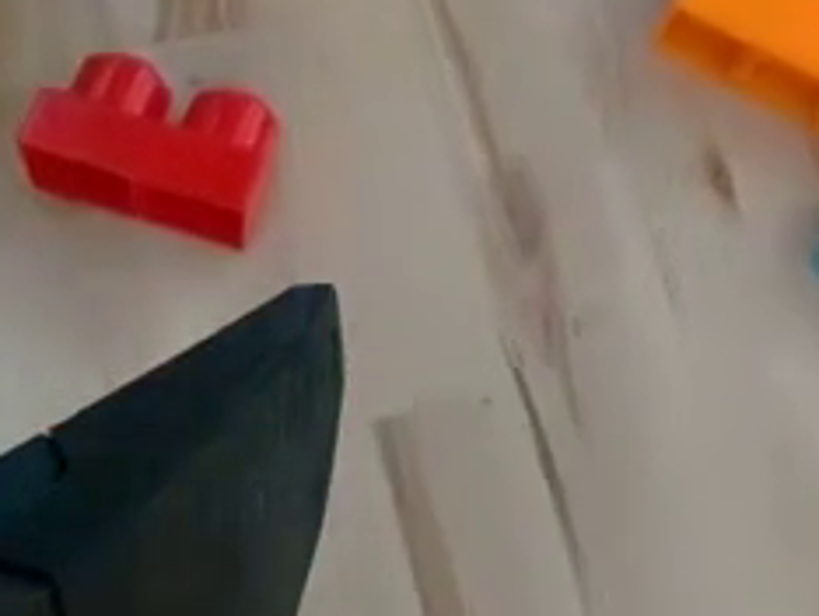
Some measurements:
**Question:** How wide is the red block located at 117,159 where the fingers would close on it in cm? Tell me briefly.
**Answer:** roughly 3.8 centimeters

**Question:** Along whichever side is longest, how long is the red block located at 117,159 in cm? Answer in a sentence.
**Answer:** I'd put the red block located at 117,159 at 6.4 centimeters.

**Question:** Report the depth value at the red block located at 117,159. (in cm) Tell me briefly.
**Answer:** 30.1 centimeters, roughly.

